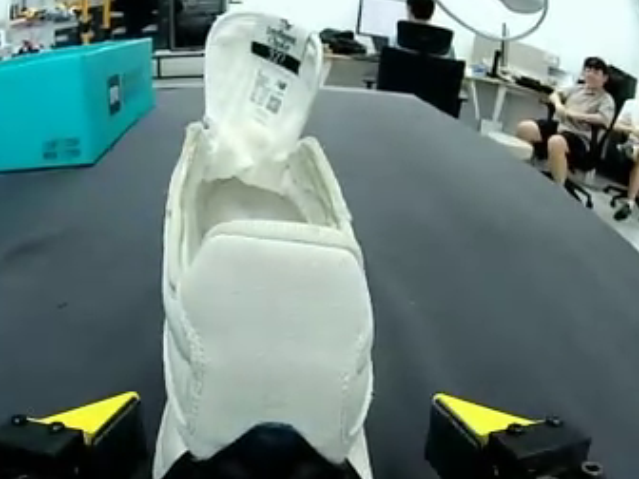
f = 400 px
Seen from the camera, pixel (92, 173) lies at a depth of forty-one centimetres.
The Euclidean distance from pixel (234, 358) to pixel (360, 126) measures sixty-three centimetres.
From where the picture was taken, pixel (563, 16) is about two hundred ninety-seven centimetres away.
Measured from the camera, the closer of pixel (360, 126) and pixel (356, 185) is pixel (356, 185).
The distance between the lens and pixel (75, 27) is two hundred nineteen centimetres.
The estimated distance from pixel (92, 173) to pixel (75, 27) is two hundred seventy-three centimetres.
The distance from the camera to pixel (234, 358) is nine centimetres.
